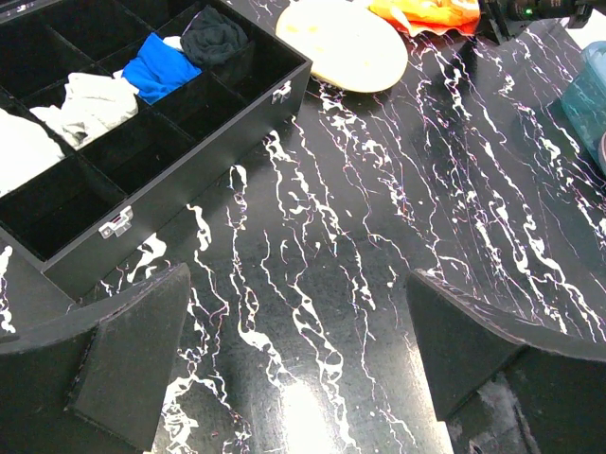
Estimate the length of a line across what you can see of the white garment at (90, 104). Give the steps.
Real size ≈ 8.2 cm
Edges: (58, 133), (120, 78)
Size in pixels = √((120 - 58)² + (133 - 78)²) = 83 px
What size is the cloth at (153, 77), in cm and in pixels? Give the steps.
Real size ≈ 6.4 cm
Edges: (139, 94), (177, 51)
Size in pixels = √((177 - 139)² + (94 - 51)²) = 57 px
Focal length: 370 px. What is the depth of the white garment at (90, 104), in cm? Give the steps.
Depth = focal length × real size / size in pixels = 370 × 8.2 / 83 = 36.6 cm
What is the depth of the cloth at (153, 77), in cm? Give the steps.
Depth = focal length × real size / size in pixels = 370 × 6.4 / 57 = 41.5 cm
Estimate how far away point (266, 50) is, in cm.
44.7
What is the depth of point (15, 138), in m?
0.320
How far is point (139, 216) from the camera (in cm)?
32.5
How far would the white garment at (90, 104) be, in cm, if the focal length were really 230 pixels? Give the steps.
Depth = focal length × real size / size in pixels = 230 × 8.2 / 83 = 22.7 cm
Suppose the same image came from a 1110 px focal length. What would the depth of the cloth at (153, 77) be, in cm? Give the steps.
Depth = focal length × real size / size in pixels = 1110 × 6.4 / 57 = 124.6 cm
